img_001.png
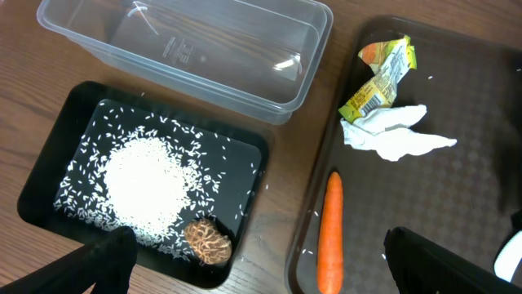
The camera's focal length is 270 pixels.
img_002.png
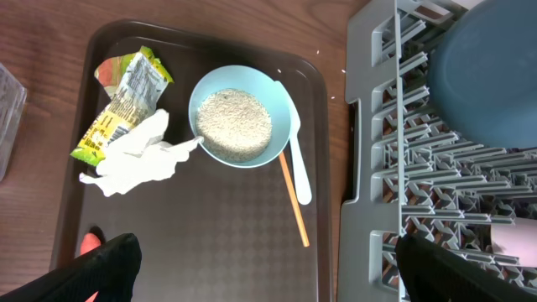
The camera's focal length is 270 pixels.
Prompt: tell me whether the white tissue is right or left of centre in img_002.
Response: left

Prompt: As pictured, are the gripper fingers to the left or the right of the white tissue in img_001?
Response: left

